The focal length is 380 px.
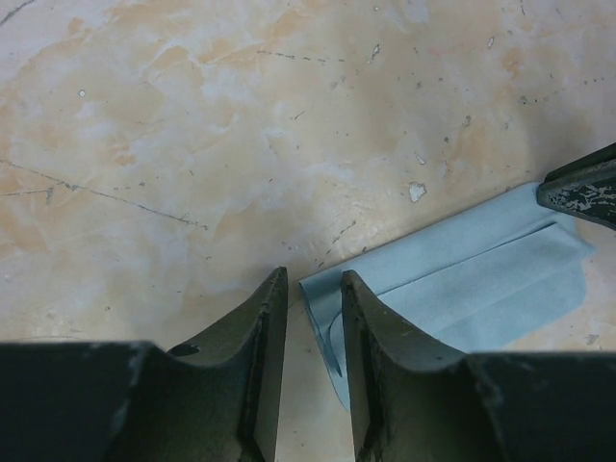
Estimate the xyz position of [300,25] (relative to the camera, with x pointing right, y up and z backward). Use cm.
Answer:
(-0.5, 8.9, -16.1)

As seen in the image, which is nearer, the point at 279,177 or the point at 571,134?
the point at 279,177

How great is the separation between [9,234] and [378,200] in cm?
14.2

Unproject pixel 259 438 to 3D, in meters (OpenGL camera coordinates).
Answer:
(-0.010, -0.040, -0.073)

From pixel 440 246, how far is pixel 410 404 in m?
0.128

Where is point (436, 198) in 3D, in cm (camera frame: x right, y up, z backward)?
(5.6, 1.5, -17.0)

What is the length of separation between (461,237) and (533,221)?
0.132 feet

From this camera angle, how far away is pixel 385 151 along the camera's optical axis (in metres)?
0.166

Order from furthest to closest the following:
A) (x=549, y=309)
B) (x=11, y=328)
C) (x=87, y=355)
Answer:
1. (x=549, y=309)
2. (x=11, y=328)
3. (x=87, y=355)

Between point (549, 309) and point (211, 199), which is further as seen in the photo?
point (549, 309)

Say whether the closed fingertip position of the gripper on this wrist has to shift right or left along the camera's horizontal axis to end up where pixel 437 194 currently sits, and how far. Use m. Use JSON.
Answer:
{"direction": "right", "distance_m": 0.056}

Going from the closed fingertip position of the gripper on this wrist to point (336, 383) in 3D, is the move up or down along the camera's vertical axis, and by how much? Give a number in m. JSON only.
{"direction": "down", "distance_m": 0.043}

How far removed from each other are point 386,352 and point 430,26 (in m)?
0.163

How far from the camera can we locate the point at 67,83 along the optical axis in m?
0.140

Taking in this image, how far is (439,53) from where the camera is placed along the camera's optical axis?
17.4cm

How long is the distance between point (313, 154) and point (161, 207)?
65 millimetres

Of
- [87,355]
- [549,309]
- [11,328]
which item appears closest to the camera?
[87,355]

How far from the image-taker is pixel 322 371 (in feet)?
0.507

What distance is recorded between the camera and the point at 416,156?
16.9 cm

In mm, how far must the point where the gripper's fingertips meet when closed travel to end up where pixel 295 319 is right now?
19

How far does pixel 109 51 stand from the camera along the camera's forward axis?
0.470ft

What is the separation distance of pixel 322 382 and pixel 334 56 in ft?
0.456

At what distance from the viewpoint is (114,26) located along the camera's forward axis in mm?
144

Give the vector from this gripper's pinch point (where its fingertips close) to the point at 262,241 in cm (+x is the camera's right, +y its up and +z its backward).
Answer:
(-2.1, 1.5, -0.3)

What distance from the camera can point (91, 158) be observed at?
14.0 centimetres

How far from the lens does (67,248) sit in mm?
137

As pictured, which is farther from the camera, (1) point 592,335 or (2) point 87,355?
(1) point 592,335
